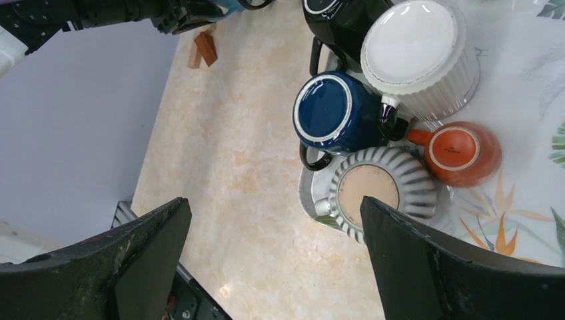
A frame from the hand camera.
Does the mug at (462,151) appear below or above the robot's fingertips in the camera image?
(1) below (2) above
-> (2)
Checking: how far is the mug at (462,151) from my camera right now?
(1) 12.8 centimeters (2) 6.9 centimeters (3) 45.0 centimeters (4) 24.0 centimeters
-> (4)
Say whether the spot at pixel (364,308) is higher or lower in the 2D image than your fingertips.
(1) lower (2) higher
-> (1)
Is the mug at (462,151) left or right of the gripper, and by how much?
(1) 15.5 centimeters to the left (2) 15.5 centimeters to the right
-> (2)
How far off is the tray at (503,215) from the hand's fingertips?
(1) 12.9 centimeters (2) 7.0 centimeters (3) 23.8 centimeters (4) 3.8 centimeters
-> (3)
